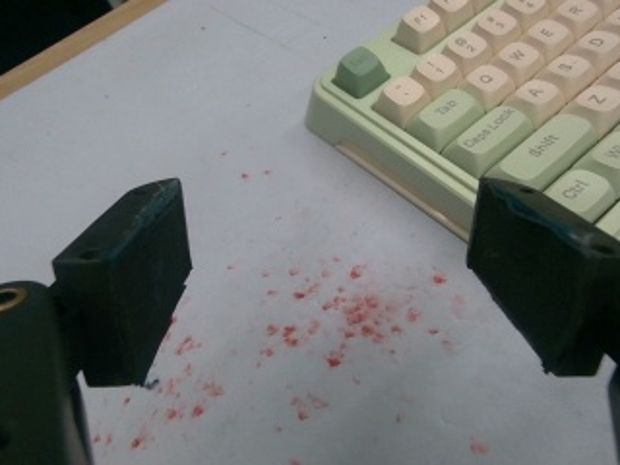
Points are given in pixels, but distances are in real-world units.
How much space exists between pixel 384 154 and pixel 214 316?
98mm

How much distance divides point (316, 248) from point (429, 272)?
0.047 meters

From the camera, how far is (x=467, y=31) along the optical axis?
0.602 ft

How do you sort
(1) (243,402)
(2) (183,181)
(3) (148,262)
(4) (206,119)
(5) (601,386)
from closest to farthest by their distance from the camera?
(3) (148,262) < (5) (601,386) < (1) (243,402) < (2) (183,181) < (4) (206,119)

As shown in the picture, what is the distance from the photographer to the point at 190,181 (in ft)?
0.731

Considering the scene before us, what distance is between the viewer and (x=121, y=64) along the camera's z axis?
12.28 inches

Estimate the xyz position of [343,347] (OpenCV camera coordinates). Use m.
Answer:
(0.012, 0.042, 0.153)

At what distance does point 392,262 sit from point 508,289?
7.6 centimetres

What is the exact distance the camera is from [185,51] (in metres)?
0.302

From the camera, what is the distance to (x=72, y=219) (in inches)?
8.92

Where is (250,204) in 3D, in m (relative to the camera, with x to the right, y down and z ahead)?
(-0.029, -0.014, 0.204)

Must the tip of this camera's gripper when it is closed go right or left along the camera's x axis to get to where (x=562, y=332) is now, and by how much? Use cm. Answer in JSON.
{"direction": "right", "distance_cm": 4.4}

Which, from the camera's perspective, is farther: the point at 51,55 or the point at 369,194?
the point at 51,55

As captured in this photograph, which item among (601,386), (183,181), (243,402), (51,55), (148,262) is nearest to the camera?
(148,262)

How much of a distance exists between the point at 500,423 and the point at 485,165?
0.086 meters

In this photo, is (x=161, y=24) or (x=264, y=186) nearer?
(x=264, y=186)

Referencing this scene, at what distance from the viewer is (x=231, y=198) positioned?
0.209 metres

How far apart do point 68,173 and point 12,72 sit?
0.216 m

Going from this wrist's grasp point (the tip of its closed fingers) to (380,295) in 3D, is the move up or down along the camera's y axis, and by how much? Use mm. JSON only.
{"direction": "down", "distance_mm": 29}

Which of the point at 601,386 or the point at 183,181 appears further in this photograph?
the point at 183,181

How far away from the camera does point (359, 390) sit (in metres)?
0.144

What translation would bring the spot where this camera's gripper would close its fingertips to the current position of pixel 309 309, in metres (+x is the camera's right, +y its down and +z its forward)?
(-0.005, 0.034, 0.057)

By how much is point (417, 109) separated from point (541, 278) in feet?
0.343

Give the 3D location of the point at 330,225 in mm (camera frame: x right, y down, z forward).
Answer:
(9, -3, 186)

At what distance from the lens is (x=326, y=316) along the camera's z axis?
162 mm

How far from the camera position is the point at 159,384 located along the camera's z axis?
0.161 meters

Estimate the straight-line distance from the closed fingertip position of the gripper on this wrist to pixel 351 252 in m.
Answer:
0.070
